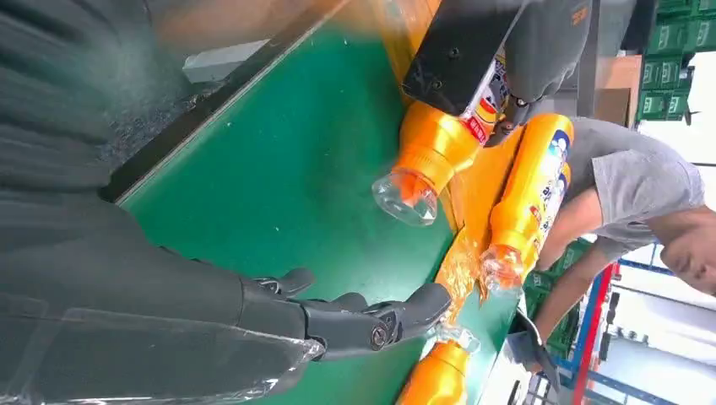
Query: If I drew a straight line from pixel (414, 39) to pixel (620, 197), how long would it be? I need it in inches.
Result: ~28.3 in
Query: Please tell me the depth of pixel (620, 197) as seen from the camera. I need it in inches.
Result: ~31.9 in
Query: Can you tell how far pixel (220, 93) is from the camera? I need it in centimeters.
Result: ~21.2 cm
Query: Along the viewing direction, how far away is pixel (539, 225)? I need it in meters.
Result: ~0.568 m
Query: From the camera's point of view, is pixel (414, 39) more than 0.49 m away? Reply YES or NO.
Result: NO
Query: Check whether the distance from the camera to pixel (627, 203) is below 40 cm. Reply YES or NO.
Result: NO
